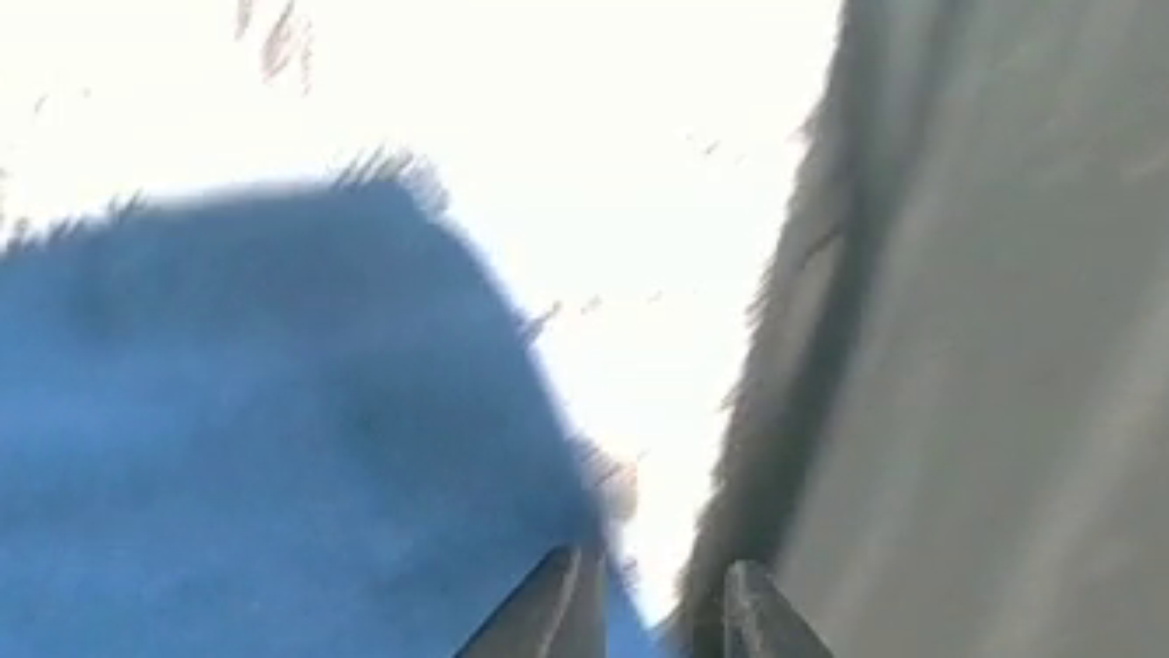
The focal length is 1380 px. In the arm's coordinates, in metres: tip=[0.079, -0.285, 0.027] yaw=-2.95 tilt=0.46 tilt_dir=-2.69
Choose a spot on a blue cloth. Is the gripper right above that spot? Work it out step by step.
Blue cloth: at (120, 509)
Going straight down, the gripper lands at: (601, 498)
Error right in the image ≈ -0.049 m
Error up in the image ≈ 0.022 m
Image right, in the arm's axes = (cos(yaw), sin(yaw)) = (cos(-2.95), sin(-2.95)) = (-0.982, -0.190)
Image up, in the arm's axes = (-sin(yaw), cos(yaw)) = (0.190, -0.982)
Move = error right · image right + error up · image up = -0.049 · (-0.982, -0.190) + 0.022 · (0.190, -0.982) = (0.052, -0.012) m
Target = tip + move = (0.079, -0.285) + (0.052, -0.012) = (0.131, -0.297) m
Length of the move = √(0.052² + (-0.012)²) = 0.053 m
Lined up (within 0.02 m)? 0.053 ≥ 0.02, so no
